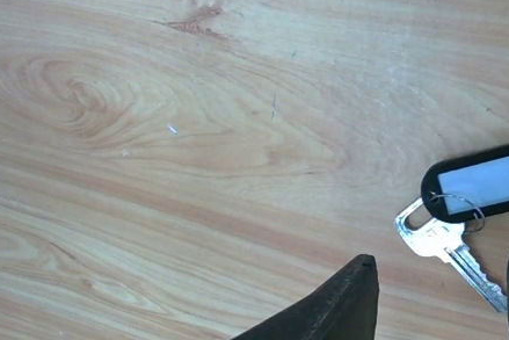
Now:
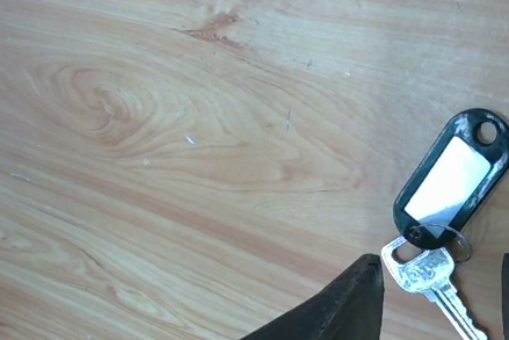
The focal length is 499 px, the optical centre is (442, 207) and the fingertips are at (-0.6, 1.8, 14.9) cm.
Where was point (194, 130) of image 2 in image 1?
[176, 119]
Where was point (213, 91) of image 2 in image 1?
[196, 81]
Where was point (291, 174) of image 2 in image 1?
[276, 159]
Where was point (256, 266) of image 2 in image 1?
[242, 248]
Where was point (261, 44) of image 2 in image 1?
[245, 36]
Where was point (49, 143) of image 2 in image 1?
[15, 137]
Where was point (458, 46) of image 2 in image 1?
[435, 37]
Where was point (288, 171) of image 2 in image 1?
[273, 156]
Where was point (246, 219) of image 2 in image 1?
[231, 204]
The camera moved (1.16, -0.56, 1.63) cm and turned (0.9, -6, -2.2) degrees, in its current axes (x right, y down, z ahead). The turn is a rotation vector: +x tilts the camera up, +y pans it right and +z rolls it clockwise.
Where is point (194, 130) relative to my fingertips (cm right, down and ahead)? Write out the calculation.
Match in image 1: (176, 119)
Lens distortion: small
Without the rotation = (176, 119) rotated by (-0.9, 6, 2.2) degrees = (244, 122)
Parallax in x = 244 − 194 = 50 px
Pixels from centre = 244 − 442 = -198 px
Depth = (focal length × move right − pixels from centre × move ahead) / parallax = (499 × 1.16 − (-198) × 1.63) / 50 = (578.84 − (-322.74)) / 50 = 901.58 / 50 = 18.0 cm
Right of the camera = (x − centre x) × depth / focal length = (194 − 442) × 18.0 / 499 = -8.9 cm
Down from the camera = (y − centre y) × depth / focal length = (130 − 207) × 18.0 / 499 = -2.8 cm
Offset = (right, down, depth) − fingertips = (-8.9, -2.8, 18.0) − (-0.6, 1.8, 14.9) = (-8.3, -4.6, 3.1) cm
Would closing now pinch that exact spot? no
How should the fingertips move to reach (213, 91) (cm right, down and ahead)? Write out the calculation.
Match in image 1: (196, 81)
Lens distortion: small
Without the rotation = (196, 81) rotated by (-0.9, 6, 2.2) degrees = (263, 87)
Parallax in x = 263 − 213 = 50 px
Pixels from centre = 263 − 442 = -179 px
Depth = (focal length × move right − pixels from centre × move ahead) / parallax = (499 × 1.16 − (-179) × 1.63) / 50 = (578.84 − (-291.77)) / 50 = 870.61 / 50 = 17.4 cm
Right of the camera = (x − centre x) × depth / focal length = (213 − 442) × 17.4 / 499 = -8.0 cm
Down from the camera = (y − centre y) × depth / focal length = (91 − 207) × 17.4 / 499 = -4.0 cm
Offset = (right, down, depth) − fingertips = (-8.0, -4.0, 17.4) − (-0.6, 1.8, 14.9) = (-7.4, -5.8, 2.5) cm
Would closing now pinch that exact spot? no
